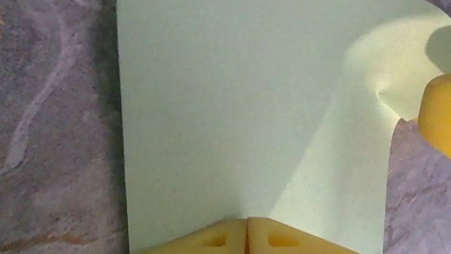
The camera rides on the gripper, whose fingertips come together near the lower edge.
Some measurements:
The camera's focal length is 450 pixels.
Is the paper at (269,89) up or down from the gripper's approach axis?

Up

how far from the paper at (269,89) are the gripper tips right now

Approx. 3.3 cm

